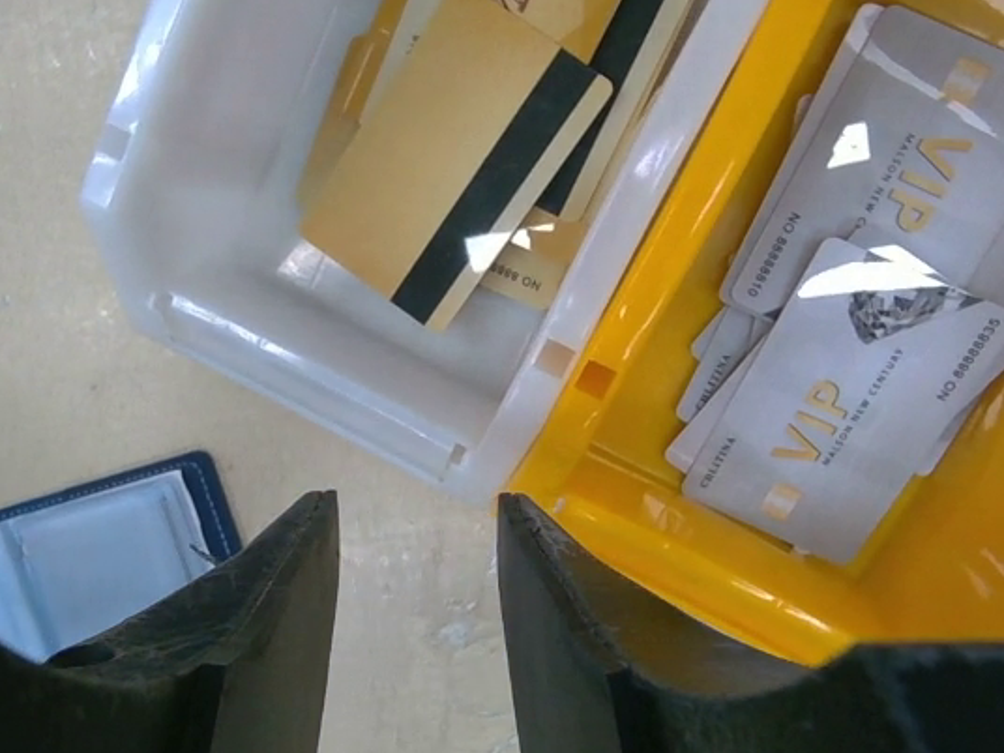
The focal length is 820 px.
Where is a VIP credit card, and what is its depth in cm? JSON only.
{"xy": [883, 345], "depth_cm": 21.8}
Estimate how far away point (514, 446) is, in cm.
18.7
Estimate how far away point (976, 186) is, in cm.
20.9
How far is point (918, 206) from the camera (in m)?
0.212
